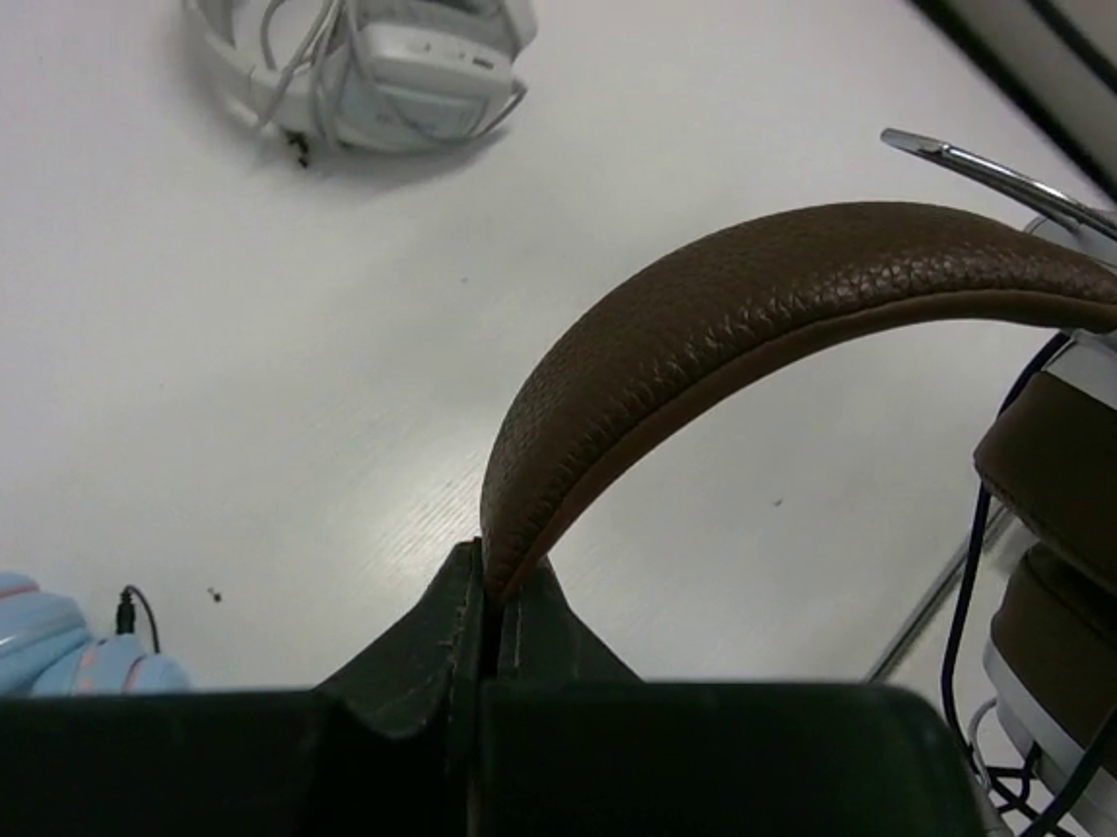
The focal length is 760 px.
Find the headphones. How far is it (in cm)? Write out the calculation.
Position in the image: (387, 76)
Edges: (212, 75), (511, 75)
Size in pixels = 511 - 212 = 299 px
Real size ~ 17.6 cm
Distance = focal length * real size / size in pixels = 760 * 17.6 / 299 = 44.7 cm
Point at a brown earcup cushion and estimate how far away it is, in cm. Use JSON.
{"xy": [1065, 636], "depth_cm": 14.8}
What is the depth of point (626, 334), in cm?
10.7
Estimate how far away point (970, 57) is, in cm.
64.2
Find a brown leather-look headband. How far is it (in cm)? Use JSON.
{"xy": [776, 290], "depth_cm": 9.9}
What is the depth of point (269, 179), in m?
0.473
